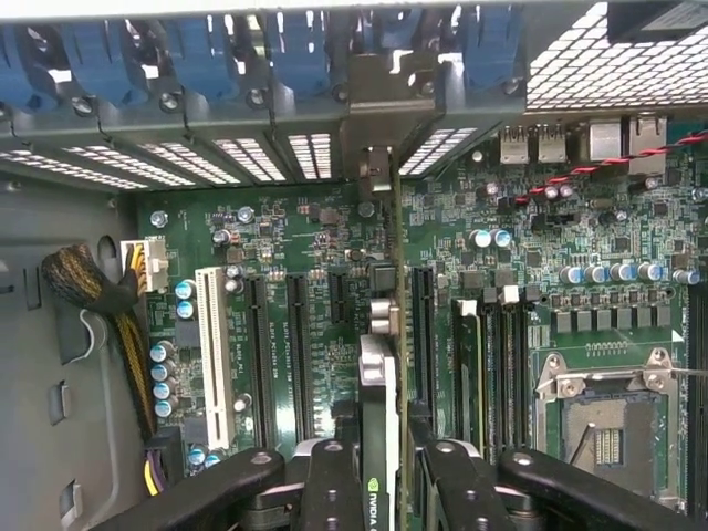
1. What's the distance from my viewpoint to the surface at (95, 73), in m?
0.090 meters.
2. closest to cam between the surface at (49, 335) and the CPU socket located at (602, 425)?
The surface at (49, 335).
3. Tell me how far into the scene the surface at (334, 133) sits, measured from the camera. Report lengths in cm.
12.0 centimeters.
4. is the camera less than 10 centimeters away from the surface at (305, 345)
No.
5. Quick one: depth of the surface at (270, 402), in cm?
21.8 centimeters.
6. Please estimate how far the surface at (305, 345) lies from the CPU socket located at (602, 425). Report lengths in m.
0.160 meters.
